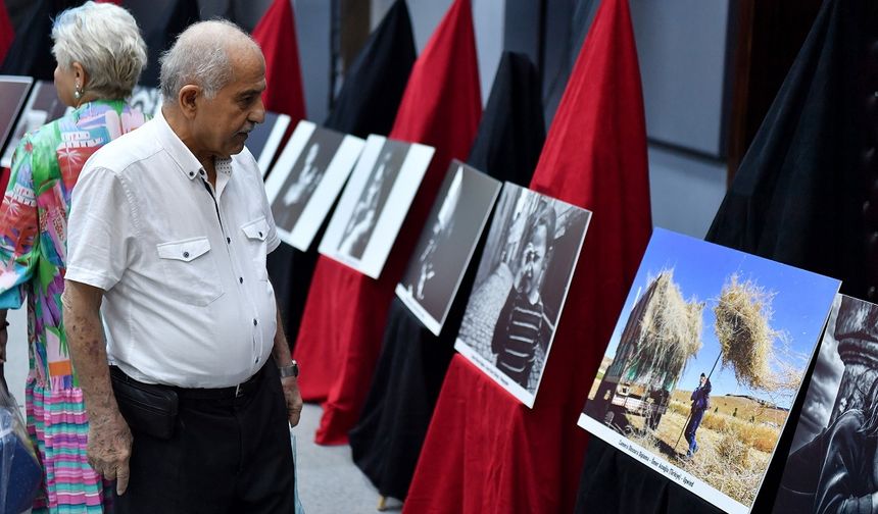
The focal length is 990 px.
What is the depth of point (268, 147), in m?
5.180
